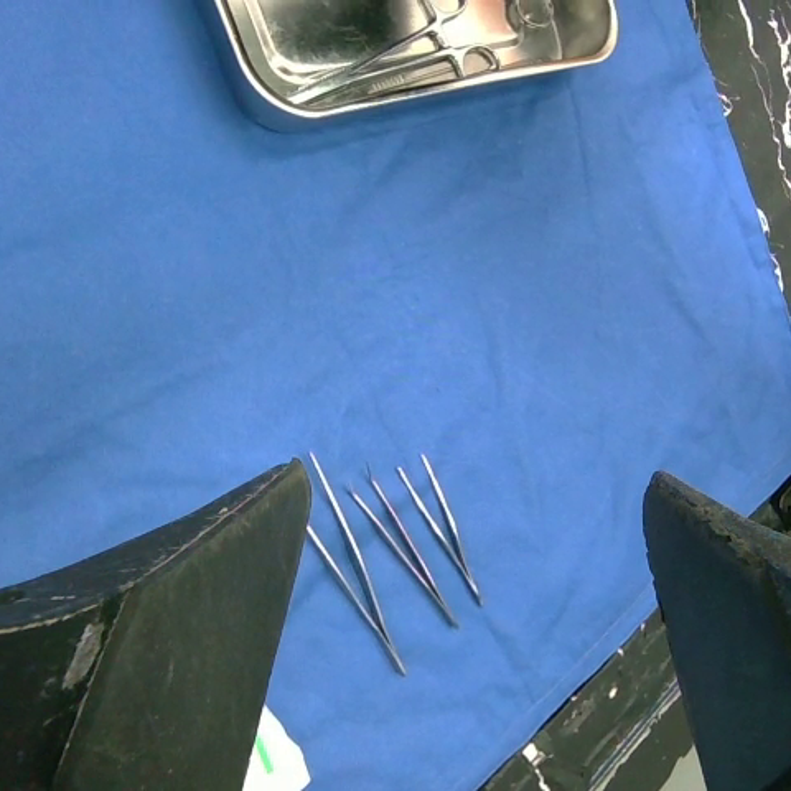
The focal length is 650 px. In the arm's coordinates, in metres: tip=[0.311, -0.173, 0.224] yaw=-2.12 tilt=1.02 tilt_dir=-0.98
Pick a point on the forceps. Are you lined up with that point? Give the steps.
Forceps: at (404, 557)
Where the gripper would land, going straight down: (248, 442)
Error right in the picture ≈ 0.084 m
Error up in the picture ≈ -0.066 m
Picture right, in the arm's axes = (cos(yaw), sin(yaw)) = (cos(-2.12), sin(-2.12)) = (-0.522, -0.853)
Picture up, in the arm's axes = (-sin(yaw), cos(yaw)) = (0.853, -0.522)
Move = error right × picture right + error up × picture up = 0.084 × (-0.522, -0.853) + (-0.066) × (0.853, -0.522) = (-0.100, -0.037) m
Goal = tip + move = (0.311, -0.173) + (-0.100, -0.037) = (0.211, -0.210) m
Distance to move = √((-0.100)² + (-0.037)²) = 0.107 m
Lined up (within 0.02 m)? 0.107 ≥ 0.02, so no
